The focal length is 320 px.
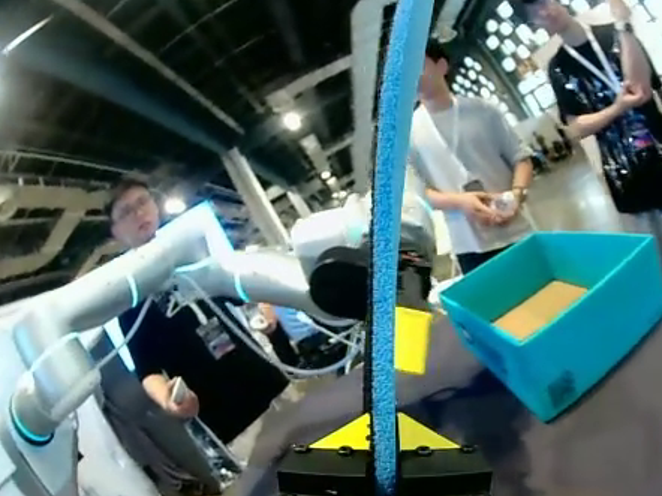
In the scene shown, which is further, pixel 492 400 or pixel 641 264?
pixel 492 400

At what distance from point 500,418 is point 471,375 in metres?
0.157

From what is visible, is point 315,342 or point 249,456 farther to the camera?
point 315,342

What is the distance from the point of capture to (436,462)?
66mm

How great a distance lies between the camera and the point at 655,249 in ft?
0.922

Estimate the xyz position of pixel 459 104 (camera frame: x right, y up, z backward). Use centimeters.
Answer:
(45.4, 56.9, -104.7)

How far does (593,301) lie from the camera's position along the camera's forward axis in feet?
0.948

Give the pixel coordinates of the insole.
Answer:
[388,231]

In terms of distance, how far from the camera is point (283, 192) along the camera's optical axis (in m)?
7.169

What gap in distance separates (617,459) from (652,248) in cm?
31.2

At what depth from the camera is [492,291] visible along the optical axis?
0.649 meters

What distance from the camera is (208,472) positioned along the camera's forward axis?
2011 mm

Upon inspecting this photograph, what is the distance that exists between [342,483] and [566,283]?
0.746 m

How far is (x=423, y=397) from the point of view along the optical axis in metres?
0.550

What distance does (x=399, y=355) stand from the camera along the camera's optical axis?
0.174m

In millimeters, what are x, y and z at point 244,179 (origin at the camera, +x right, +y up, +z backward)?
(-1719, 1384, -6003)

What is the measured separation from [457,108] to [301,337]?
258.3 centimetres

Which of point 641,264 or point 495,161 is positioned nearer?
point 641,264
